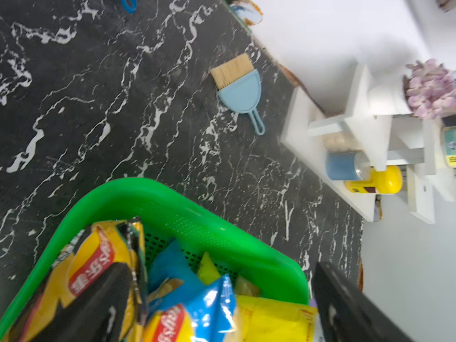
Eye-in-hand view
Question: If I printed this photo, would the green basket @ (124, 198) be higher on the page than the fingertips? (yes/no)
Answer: yes

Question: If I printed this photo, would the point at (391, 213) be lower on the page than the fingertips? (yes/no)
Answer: no

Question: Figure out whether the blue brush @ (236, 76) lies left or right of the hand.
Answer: right

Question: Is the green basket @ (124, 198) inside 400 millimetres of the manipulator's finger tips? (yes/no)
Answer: yes

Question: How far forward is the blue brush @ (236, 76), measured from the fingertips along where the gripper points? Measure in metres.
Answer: 0.403

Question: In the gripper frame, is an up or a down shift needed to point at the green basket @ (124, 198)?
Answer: down

